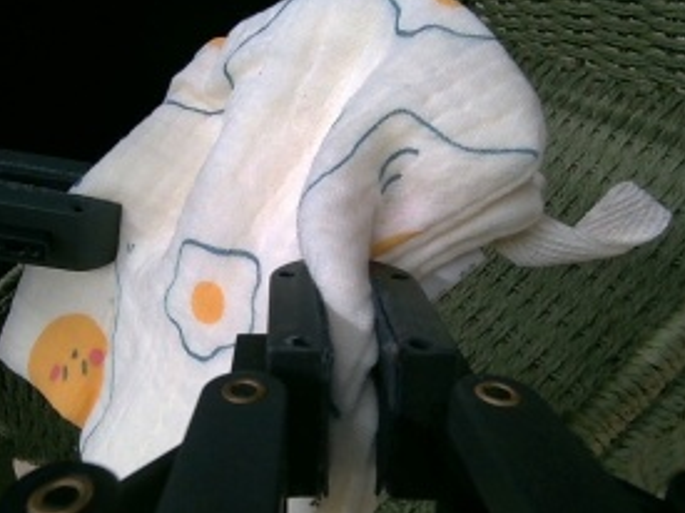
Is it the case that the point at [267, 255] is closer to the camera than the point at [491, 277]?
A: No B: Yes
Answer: B
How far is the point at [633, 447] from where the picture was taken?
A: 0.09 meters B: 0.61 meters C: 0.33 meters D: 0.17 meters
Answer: D
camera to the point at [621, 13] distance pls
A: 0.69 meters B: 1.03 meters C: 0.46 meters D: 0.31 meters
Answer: D
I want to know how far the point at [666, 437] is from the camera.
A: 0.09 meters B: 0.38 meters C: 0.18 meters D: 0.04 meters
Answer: C
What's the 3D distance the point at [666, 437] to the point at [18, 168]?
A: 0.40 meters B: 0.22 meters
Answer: B
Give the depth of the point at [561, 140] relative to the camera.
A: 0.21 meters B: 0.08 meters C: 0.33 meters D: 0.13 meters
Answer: C
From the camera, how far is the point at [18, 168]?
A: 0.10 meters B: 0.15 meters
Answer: B
